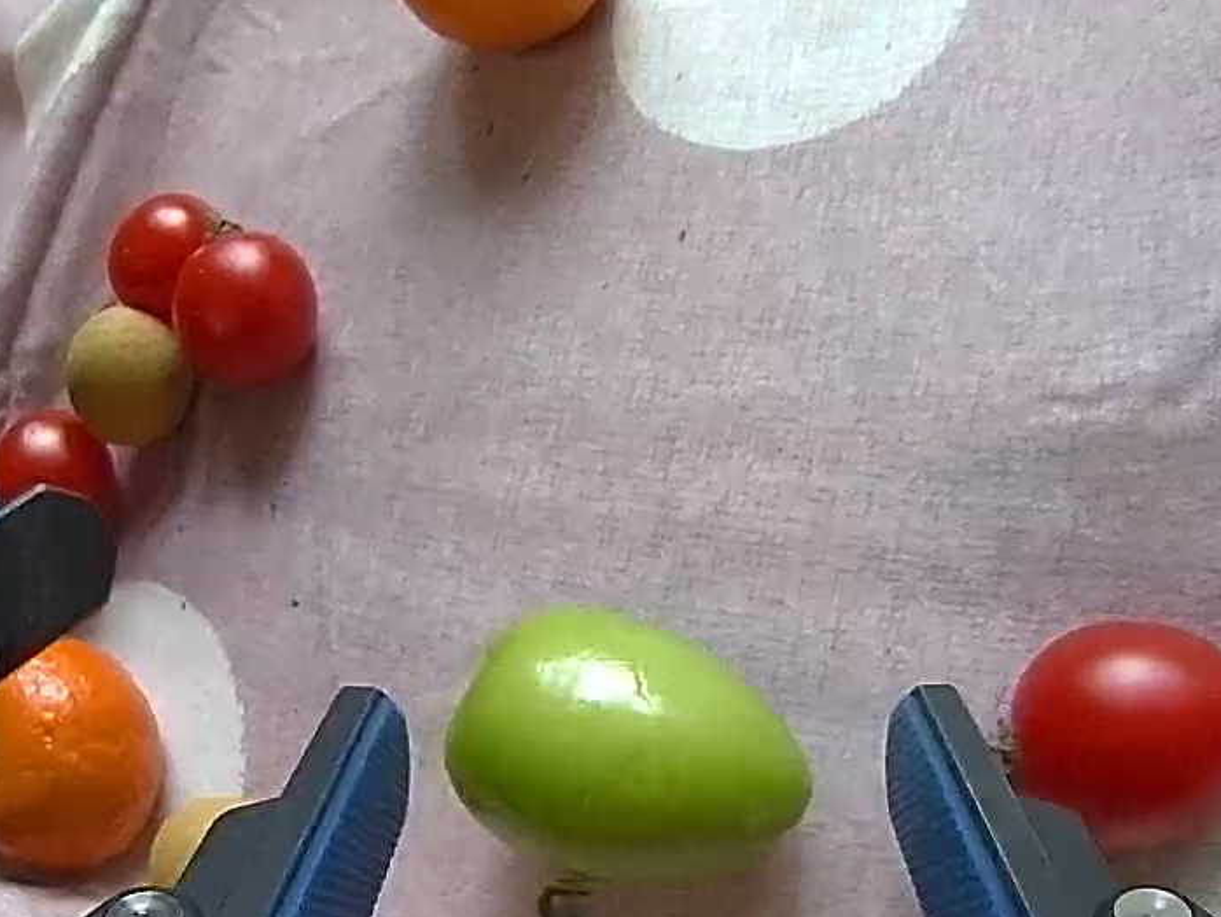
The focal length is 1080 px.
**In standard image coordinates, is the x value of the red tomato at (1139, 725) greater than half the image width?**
Yes

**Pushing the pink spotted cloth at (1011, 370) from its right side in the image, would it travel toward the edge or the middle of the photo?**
The middle

